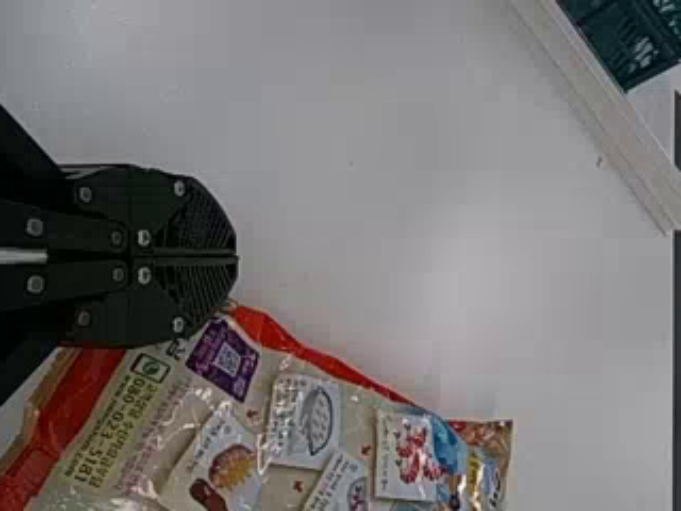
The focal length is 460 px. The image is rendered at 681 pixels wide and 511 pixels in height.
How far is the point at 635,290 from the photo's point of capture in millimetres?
420

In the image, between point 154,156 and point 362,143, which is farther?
point 362,143

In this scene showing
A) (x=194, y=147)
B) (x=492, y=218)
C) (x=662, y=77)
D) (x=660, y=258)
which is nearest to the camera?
(x=194, y=147)

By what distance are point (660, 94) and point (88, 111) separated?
62.6cm

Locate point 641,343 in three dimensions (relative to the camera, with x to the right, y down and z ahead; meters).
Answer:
(0.278, 0.082, 0.403)

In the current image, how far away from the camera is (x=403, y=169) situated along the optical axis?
31.0 cm

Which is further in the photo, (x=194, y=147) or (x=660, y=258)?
(x=660, y=258)

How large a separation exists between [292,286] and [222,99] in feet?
0.358

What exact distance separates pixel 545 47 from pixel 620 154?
13.4cm

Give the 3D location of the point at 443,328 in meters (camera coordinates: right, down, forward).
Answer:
(0.067, 0.047, 0.293)

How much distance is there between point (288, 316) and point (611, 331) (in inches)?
11.81

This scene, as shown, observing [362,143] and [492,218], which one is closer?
[362,143]

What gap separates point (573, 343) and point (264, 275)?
25.8 cm

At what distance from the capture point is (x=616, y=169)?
45.5cm

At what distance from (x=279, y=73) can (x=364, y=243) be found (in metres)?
0.114

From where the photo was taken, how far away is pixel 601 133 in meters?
0.445

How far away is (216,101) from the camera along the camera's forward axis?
0.837ft

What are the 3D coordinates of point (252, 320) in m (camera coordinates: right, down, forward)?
(-0.039, 0.029, 0.211)

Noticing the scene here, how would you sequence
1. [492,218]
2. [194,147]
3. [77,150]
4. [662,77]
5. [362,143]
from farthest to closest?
[662,77]
[492,218]
[362,143]
[194,147]
[77,150]

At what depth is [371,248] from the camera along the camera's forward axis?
0.923 ft

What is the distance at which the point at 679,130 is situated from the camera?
7.767 feet

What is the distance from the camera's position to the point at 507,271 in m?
0.337

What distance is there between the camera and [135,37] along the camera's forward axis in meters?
0.241
